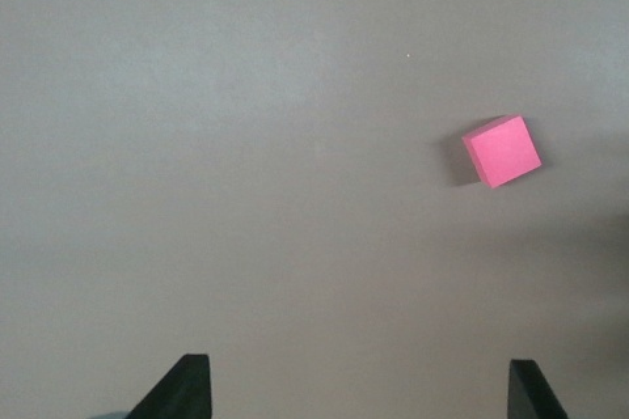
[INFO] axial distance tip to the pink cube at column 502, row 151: 38.5 cm
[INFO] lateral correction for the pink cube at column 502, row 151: Right
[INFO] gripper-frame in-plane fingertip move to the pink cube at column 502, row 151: Right by 12.7 cm / up by 7.6 cm
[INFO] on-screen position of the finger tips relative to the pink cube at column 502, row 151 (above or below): Below
